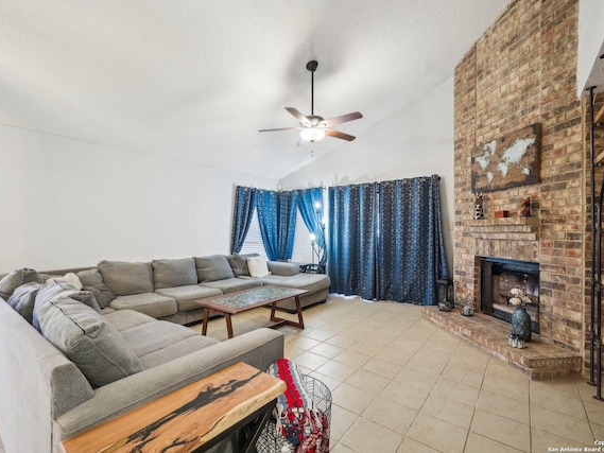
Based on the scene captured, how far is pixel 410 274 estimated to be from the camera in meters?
4.67

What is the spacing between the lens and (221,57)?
2778 millimetres

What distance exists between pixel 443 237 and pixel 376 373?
272 centimetres

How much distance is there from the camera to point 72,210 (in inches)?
136

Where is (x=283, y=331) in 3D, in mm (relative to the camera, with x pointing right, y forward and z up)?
(-226, 3475, -1296)

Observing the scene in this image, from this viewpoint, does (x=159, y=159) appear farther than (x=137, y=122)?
Yes

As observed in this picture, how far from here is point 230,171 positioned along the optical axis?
211 inches

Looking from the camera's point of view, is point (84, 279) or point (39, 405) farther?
point (84, 279)

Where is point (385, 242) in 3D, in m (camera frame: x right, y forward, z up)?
(1.46, 4.94, -0.28)

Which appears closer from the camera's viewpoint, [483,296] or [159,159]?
[483,296]

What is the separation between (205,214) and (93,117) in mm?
2179

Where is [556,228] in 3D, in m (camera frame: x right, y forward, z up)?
(2.38, 2.66, -0.02)

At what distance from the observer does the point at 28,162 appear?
10.2 ft

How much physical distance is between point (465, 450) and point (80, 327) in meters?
2.13

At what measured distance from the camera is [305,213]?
5880 millimetres

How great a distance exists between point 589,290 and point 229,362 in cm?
296

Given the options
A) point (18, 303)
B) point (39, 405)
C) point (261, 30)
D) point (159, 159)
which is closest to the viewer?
point (39, 405)

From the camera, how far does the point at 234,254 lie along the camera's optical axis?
530cm

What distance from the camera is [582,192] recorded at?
247 cm

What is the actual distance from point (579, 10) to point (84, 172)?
5.40m

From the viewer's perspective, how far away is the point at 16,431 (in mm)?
1289

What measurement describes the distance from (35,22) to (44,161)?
1735mm

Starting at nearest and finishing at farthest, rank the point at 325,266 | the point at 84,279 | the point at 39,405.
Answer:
the point at 39,405
the point at 84,279
the point at 325,266
